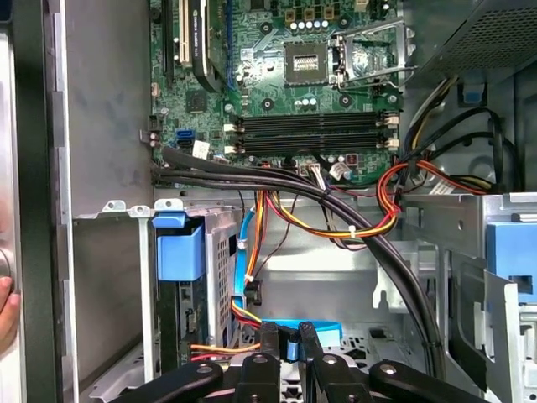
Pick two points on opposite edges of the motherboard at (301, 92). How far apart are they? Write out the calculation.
Actual span: about 24.1 cm
Edges: (151, 92), (398, 92)
Span in the image = 398 - 151 = 247 px
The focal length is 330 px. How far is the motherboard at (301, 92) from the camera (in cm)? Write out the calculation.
Depth = focal length * actual span / span in the image = 330 * 24.1 / 247 = 32.2 cm
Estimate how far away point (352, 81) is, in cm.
31.3
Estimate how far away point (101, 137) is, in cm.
26.2
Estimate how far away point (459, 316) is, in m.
0.21
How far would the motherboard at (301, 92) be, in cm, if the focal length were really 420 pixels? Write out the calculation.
Depth = focal length * actual span / span in the image = 420 * 24.1 / 247 = 41.0 cm
